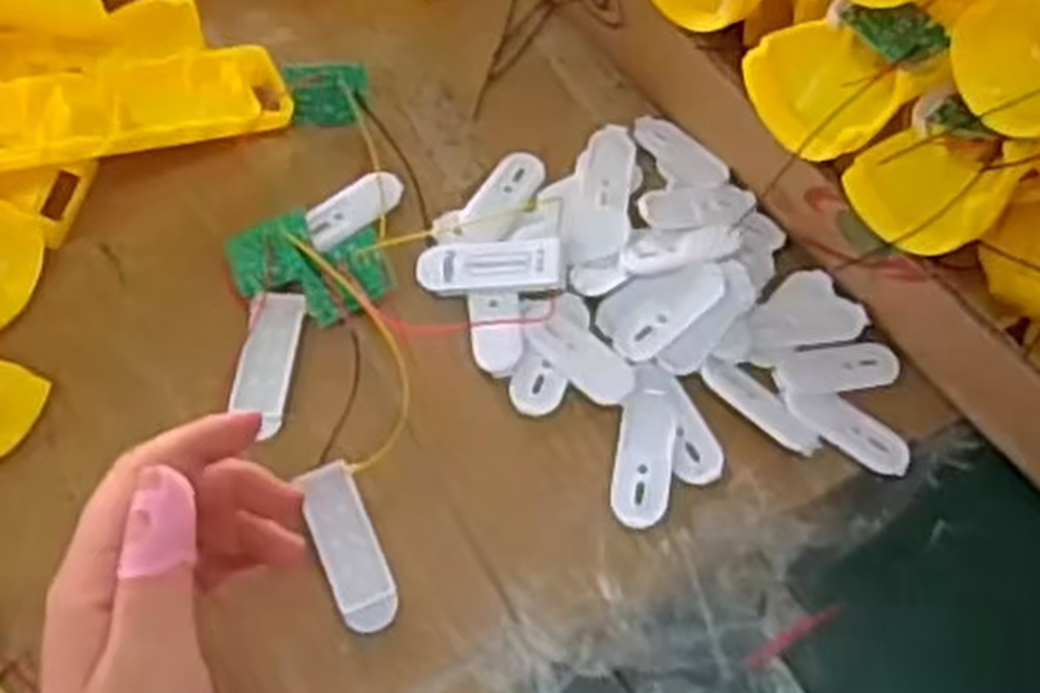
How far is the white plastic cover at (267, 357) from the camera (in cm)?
46.1
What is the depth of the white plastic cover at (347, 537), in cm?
42.2
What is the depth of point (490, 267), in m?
0.471
